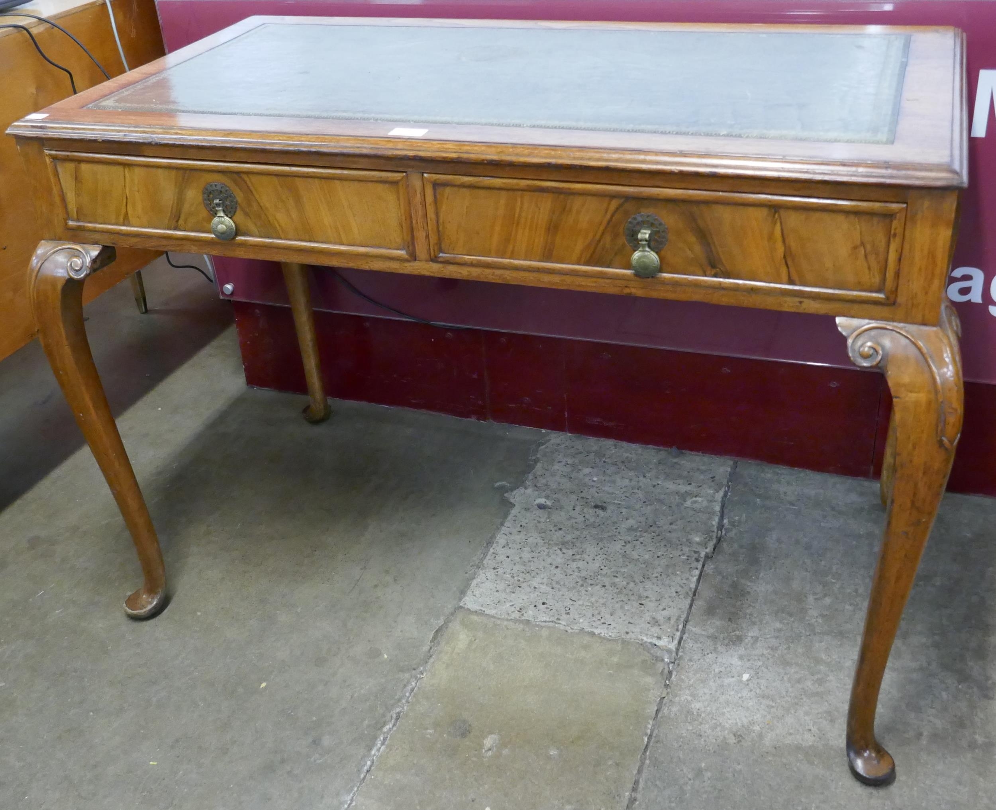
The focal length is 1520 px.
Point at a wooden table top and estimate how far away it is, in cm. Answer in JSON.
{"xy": [554, 94], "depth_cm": 192.1}
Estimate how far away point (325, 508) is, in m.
2.522
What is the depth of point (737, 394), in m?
2.492
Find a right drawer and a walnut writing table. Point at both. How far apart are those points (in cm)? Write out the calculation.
Right drawer: pixel (692, 234), depth ≈ 173.1 cm
Walnut writing table: pixel (546, 205), depth ≈ 177.3 cm
Offset across the image ≈ 17.0 cm
Depth offset = 177.3 - 173.1 = 4.2 cm
Total distance = √(offset across the image² + depth offset²) = √(17.0² + 4.2²) = 17.5 cm
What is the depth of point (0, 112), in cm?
235.5
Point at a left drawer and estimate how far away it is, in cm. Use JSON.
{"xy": [254, 193], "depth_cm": 189.8}
